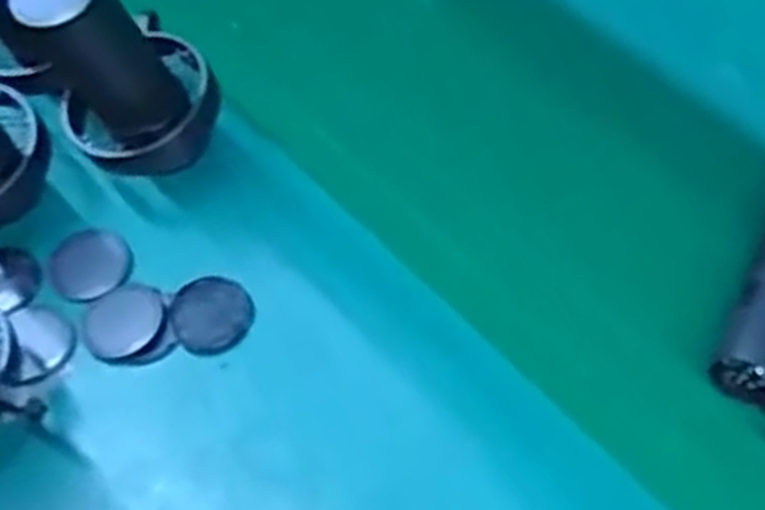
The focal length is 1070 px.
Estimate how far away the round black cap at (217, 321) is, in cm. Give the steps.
Edges: (169, 316), (255, 316)
Physical span ≈ 5.4 cm
Span in pixels = 255 - 169 = 86 px
Depth = focal length · physical span / span in pixels = 1070 · 5.4 / 86 = 67.2 cm
